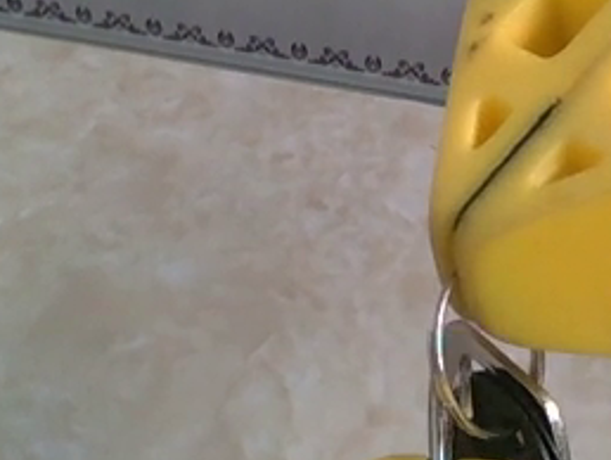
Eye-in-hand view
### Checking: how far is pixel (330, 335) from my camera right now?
I'd say 0.469 m.

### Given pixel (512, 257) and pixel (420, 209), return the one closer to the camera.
pixel (512, 257)

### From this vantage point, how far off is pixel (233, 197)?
That's 0.546 m.

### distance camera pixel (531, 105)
0.092 m.

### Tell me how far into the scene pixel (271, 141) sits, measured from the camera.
The depth is 0.584 m.

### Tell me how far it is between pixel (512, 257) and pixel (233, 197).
Estimated: 0.462 m.

